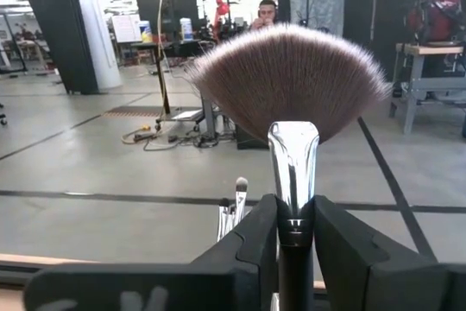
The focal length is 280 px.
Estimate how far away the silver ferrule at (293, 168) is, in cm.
10.0
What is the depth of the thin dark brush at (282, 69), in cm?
10.9
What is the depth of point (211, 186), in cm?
214.1
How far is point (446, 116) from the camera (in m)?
3.314
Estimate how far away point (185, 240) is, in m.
1.609
